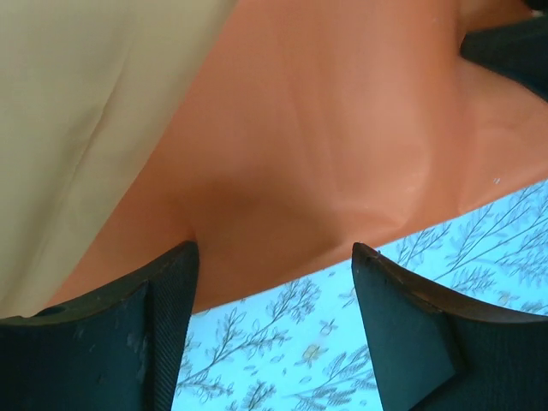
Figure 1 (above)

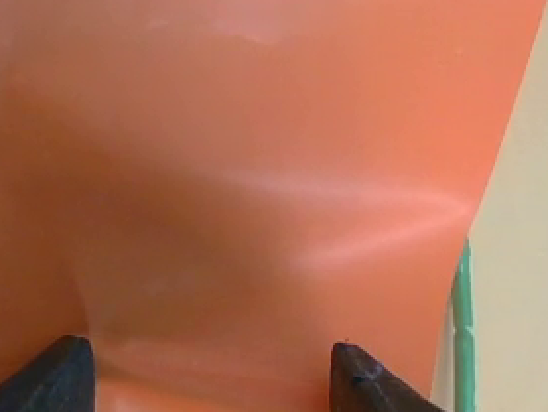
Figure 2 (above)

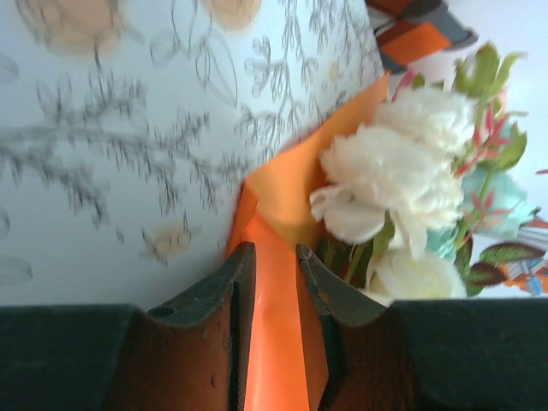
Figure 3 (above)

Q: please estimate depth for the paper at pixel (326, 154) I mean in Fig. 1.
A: 16.1cm.
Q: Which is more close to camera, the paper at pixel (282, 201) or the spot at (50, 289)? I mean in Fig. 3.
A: The spot at (50, 289).
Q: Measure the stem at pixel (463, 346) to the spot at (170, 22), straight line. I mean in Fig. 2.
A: 13.0cm.
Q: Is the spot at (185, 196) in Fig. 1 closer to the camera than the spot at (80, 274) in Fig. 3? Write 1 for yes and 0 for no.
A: 0
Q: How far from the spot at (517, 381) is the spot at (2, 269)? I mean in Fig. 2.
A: 16.7cm.
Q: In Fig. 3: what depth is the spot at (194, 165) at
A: 10.9cm.
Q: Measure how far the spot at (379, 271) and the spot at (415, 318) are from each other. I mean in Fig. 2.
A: 2.2cm.
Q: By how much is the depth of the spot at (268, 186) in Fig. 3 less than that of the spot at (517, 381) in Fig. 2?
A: 8.9cm.
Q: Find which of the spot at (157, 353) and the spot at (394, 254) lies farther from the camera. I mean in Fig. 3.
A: The spot at (394, 254).
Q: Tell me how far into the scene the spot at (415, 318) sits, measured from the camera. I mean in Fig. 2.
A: 20.5cm.
